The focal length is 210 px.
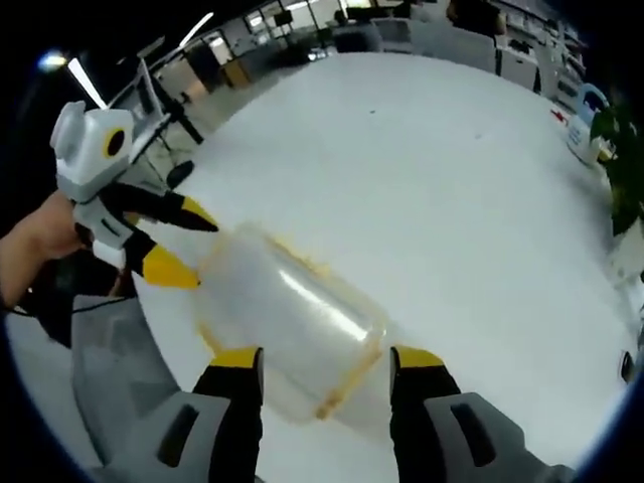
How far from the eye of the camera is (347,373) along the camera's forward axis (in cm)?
17.9

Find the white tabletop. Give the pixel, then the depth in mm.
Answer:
(454, 171), 249 mm

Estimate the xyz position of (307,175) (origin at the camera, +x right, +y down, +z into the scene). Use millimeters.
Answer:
(-27, -110, 314)

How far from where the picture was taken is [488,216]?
0.677ft

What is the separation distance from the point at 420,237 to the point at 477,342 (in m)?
0.131

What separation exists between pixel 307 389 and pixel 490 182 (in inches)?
13.68

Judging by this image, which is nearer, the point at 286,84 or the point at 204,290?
the point at 204,290

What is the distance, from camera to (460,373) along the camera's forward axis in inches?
5.77

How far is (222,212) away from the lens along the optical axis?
13.04 inches

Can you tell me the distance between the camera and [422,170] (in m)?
0.263

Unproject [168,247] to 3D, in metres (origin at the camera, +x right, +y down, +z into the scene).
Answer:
(-0.314, -0.001, 0.345)

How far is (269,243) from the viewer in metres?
0.274

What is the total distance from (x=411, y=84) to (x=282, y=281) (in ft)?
1.864

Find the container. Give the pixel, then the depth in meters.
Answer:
(291, 323), 0.217 meters

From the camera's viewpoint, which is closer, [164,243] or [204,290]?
[204,290]

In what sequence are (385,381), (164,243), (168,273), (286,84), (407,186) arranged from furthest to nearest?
(286,84), (164,243), (407,186), (385,381), (168,273)

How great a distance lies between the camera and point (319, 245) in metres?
0.252

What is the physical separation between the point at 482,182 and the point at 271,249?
0.306 m

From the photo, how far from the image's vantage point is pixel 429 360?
0.078m
